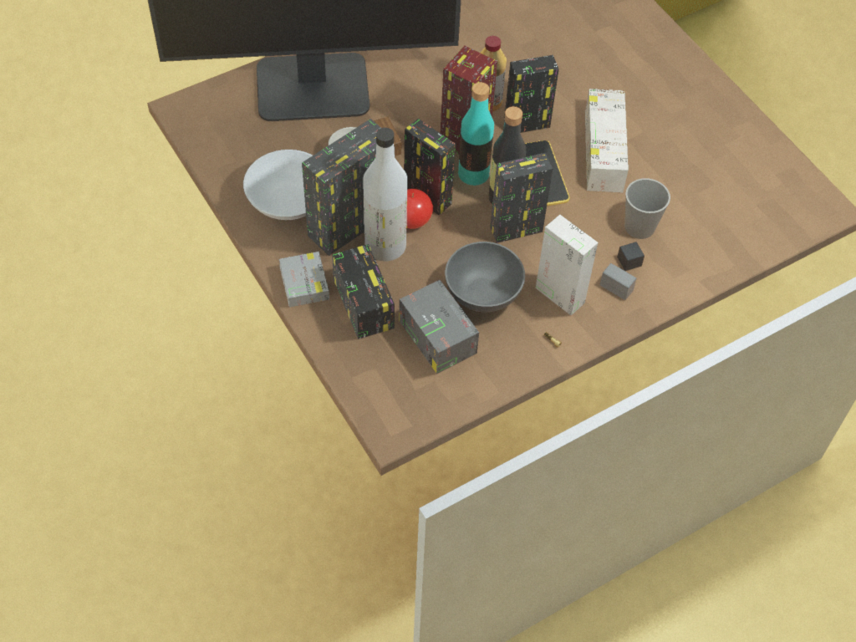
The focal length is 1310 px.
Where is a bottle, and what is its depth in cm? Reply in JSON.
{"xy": [476, 139], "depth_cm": 238.7}
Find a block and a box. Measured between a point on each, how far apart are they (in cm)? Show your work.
Block: at (618, 281), depth ≈ 232.8 cm
Box: at (364, 291), depth ≈ 225.7 cm
Gap in the image plane ≈ 44.9 cm
Depth gap = 232.8 − 225.7 = 7.1 cm
Distance = √(gap in the image plane² + depth gap²) = √(44.9² + 7.1²) = 45.5 cm
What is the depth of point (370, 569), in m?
2.823
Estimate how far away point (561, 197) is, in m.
2.474
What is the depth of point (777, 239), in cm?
244.1
